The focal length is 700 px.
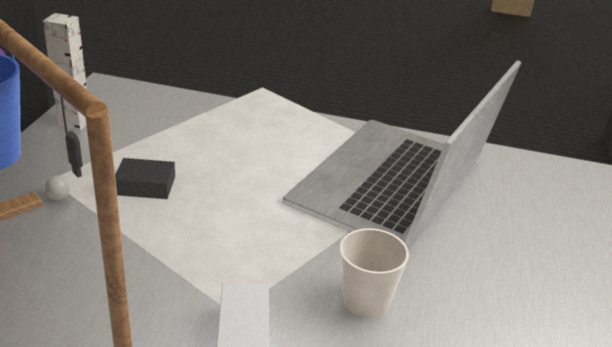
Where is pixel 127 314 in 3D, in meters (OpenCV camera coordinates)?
(-0.181, 0.142, 0.705)

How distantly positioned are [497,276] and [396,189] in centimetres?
22.9

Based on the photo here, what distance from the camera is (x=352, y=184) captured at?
3.799 ft

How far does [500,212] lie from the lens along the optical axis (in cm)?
114.2

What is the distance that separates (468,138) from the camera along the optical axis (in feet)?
3.374

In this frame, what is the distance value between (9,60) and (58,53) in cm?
50.9

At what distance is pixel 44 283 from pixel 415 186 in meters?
0.595

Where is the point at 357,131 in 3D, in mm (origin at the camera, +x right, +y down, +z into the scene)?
(96, -78, 1304)

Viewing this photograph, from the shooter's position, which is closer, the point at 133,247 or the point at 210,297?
the point at 210,297

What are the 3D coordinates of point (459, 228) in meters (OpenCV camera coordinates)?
(0.242, 0.086, 1.100)

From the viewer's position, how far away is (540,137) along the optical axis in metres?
2.647

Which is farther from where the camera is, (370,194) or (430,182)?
(370,194)

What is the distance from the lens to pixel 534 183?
1.223 metres

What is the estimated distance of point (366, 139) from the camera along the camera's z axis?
4.207 feet

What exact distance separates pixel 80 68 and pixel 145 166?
0.784ft

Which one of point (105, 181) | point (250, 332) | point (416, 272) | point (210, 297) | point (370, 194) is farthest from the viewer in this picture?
point (370, 194)

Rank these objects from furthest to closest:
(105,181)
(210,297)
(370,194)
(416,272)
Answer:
(370,194) → (416,272) → (210,297) → (105,181)

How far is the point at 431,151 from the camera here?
49.76 inches

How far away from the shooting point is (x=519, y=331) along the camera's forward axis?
922mm

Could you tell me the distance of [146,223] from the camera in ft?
3.460

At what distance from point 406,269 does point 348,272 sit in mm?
155

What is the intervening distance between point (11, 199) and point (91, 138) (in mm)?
554
